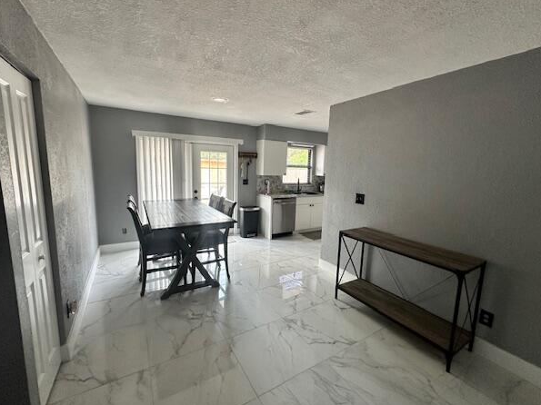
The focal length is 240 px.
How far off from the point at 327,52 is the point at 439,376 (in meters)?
2.38

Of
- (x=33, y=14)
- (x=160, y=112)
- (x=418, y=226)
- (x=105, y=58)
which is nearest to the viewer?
(x=33, y=14)

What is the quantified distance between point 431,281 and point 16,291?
2.77m

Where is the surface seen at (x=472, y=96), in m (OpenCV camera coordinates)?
(1.55, -0.81, 1.80)

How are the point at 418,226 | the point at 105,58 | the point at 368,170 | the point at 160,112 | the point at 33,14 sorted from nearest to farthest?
the point at 33,14, the point at 105,58, the point at 418,226, the point at 368,170, the point at 160,112

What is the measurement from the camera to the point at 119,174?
3.70 metres

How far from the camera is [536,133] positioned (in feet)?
5.00

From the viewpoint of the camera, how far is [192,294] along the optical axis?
8.63 ft

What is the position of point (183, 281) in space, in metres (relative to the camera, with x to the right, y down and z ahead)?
(-1.06, 0.96, 2.91)

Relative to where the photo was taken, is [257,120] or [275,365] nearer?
[275,365]

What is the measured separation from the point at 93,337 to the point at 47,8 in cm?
225

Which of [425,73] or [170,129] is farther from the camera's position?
[170,129]

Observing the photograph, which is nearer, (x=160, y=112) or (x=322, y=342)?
(x=322, y=342)

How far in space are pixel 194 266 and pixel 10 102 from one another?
207 centimetres

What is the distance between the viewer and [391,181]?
7.92ft

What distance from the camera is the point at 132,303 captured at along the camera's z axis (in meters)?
2.42

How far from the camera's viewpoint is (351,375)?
1648mm

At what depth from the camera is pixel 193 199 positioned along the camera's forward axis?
4101 millimetres

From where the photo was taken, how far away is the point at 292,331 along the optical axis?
207 centimetres

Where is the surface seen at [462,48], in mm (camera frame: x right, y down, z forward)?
(1249, -1003, 1526)

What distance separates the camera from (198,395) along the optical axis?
58.4 inches

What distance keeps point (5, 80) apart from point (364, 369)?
8.77 ft

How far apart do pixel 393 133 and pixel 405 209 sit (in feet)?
2.53
